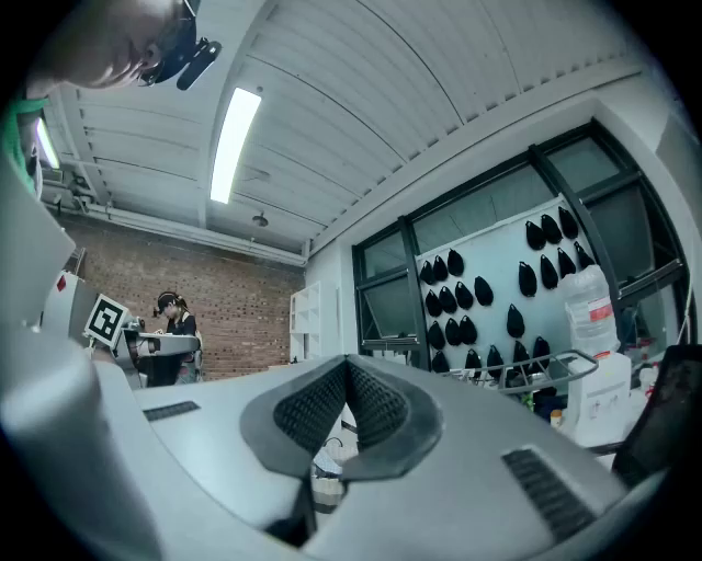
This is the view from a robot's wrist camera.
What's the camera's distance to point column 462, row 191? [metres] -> roughly 1.49 m
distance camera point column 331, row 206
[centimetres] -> roughly 224 cm
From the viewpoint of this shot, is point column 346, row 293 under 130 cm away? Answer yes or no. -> no
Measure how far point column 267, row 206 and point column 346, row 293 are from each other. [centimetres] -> roughly 166 cm
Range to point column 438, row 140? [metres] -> roughly 1.30 m
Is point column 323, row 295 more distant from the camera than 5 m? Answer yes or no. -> no
